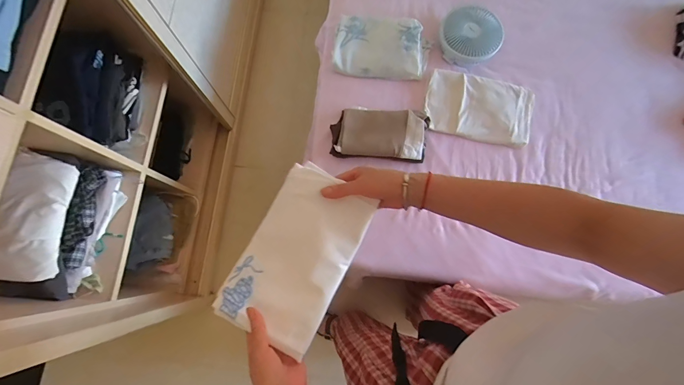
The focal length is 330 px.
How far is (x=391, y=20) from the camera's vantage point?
3.190 feet

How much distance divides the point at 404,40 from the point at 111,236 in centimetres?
97.9

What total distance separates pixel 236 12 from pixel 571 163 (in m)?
1.267

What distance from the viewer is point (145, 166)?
0.927 metres

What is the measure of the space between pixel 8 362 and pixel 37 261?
0.272 meters

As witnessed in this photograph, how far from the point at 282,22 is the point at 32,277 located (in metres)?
1.483

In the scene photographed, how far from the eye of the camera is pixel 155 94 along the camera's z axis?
0.969m

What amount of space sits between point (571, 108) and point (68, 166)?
1.377 metres

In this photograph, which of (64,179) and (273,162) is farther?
(273,162)

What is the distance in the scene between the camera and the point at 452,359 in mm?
392

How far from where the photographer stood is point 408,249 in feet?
2.956

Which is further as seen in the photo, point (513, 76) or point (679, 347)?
point (513, 76)

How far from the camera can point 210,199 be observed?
1.294 m

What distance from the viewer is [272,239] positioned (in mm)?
474

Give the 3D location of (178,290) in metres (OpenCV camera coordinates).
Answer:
(-0.590, 0.354, 1.180)

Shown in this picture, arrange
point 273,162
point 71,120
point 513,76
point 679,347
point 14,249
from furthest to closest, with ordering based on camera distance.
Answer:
point 273,162
point 513,76
point 71,120
point 14,249
point 679,347

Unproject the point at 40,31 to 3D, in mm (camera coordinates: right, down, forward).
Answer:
(-552, -295, 596)

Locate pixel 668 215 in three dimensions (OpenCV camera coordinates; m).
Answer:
(0.303, 0.021, 0.302)

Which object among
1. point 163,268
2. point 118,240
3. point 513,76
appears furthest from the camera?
point 163,268

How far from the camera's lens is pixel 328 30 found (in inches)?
41.77

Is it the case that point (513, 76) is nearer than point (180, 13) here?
No

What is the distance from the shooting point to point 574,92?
3.309 feet

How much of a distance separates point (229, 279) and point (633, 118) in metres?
1.145
